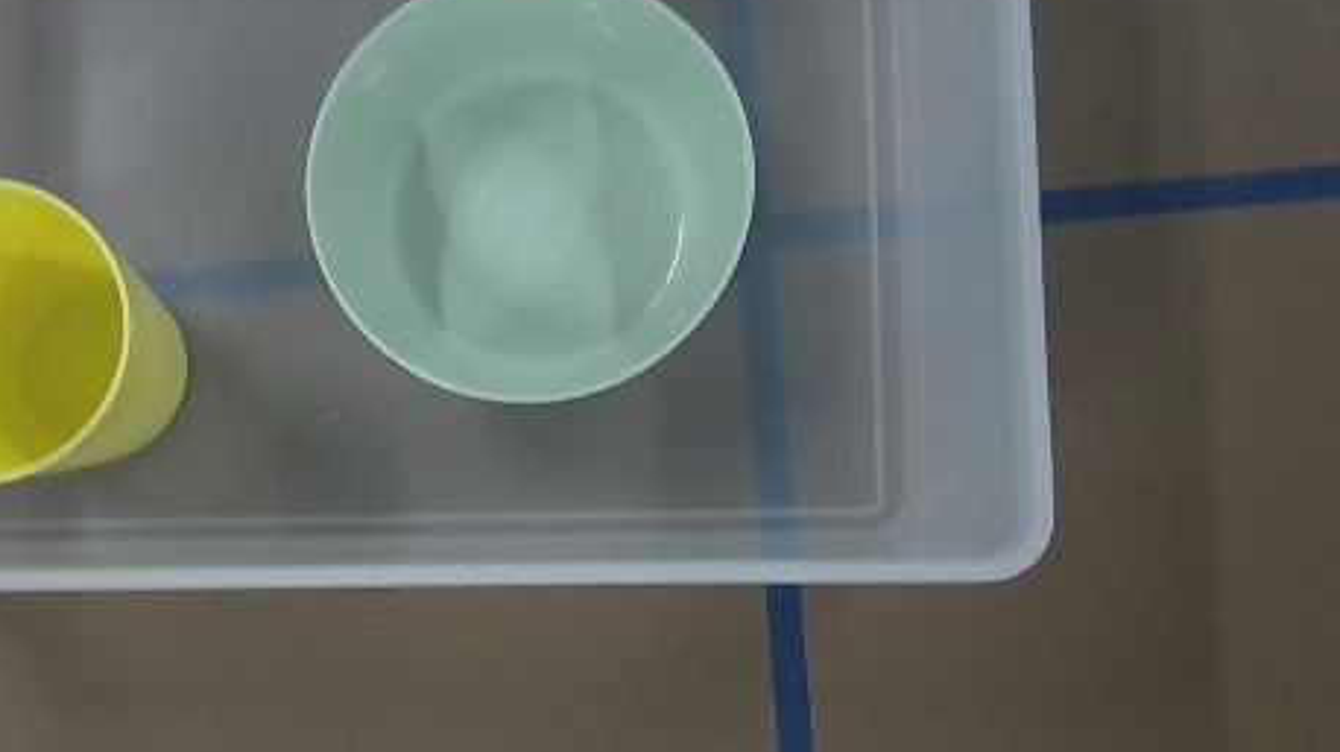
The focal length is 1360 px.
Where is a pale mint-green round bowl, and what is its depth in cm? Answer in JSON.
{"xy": [533, 165], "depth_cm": 38.4}
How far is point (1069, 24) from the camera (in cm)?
38.3
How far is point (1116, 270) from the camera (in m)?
0.382
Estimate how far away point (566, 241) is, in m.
0.384
